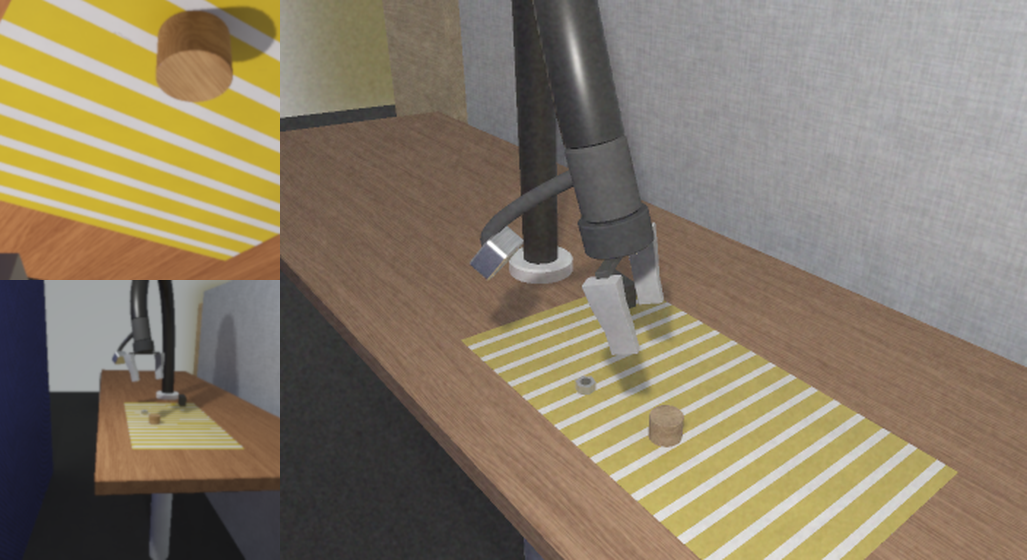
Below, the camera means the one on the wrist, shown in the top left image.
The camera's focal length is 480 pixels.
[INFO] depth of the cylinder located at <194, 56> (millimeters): 194
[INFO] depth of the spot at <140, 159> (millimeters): 308
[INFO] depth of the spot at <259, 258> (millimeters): 436
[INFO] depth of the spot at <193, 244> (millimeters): 414
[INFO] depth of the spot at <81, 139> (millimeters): 292
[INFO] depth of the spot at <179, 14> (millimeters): 206
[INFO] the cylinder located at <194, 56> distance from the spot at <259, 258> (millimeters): 293
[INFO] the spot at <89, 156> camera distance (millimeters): 308
